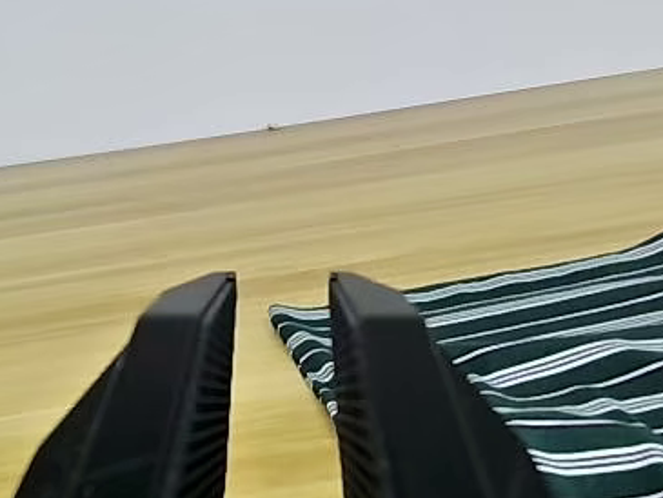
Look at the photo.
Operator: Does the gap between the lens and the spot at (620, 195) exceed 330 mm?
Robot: Yep.
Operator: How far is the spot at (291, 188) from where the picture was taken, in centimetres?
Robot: It's about 56.1 cm away.
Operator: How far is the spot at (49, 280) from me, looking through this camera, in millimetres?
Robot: The camera is 422 mm from the spot at (49, 280).
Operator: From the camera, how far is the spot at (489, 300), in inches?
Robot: Roughly 14.0 in from the viewpoint.
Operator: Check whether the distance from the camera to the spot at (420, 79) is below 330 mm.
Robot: Nope.
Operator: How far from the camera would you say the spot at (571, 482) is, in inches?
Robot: Depth: 8.7 in.
